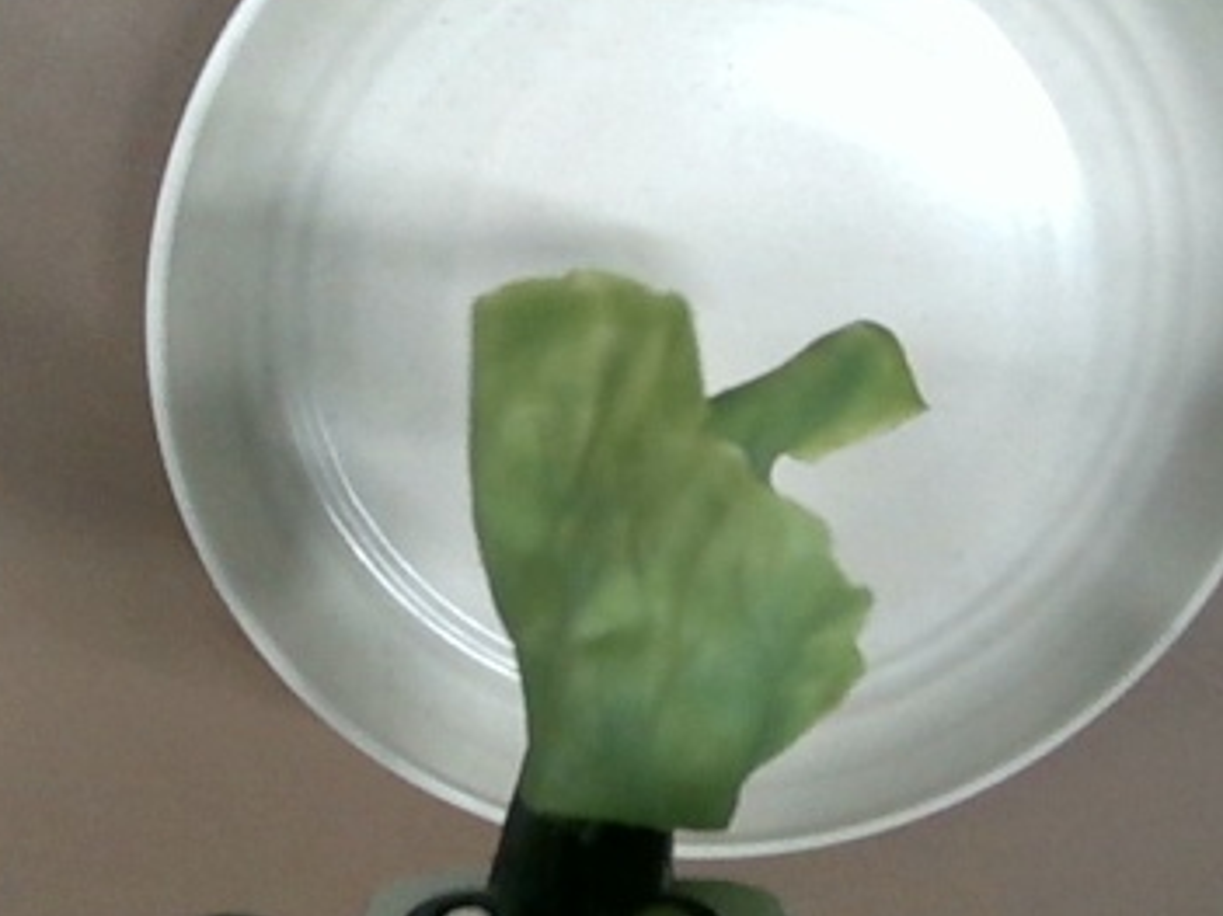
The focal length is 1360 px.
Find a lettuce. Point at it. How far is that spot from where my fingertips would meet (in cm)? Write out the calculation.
Where the fingertips would meet: pixel (598, 863), depth ~ 16.4 cm
Lettuce: pixel (677, 600), depth ~ 13.7 cm
Forward = object depth - fingertip depth = 13.7 - 16.4 = -2.7 cm
Right of the fingertips ~ 1.0 cm
Down from the fingertips ~ -3.7 cm
Distance = sqrt(forward**2 + right**2 + down**2) = sqrt((-2.7)**2 + 1.0**2 + (-3.7)**2) = 4.7 cm
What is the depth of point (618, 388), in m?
0.149
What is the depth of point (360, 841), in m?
0.275
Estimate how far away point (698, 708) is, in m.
0.134
